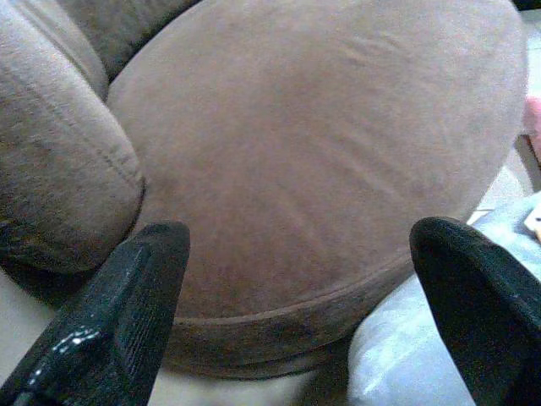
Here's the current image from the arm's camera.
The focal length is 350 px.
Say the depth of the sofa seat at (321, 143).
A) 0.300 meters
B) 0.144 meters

A

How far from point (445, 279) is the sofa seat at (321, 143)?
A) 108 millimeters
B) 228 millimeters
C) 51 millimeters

B

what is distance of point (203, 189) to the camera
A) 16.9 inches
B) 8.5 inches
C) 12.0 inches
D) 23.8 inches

C

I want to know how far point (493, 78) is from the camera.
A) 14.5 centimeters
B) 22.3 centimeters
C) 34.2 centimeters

C

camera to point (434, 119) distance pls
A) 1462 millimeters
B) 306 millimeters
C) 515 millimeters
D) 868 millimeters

B

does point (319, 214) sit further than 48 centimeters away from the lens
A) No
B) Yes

A

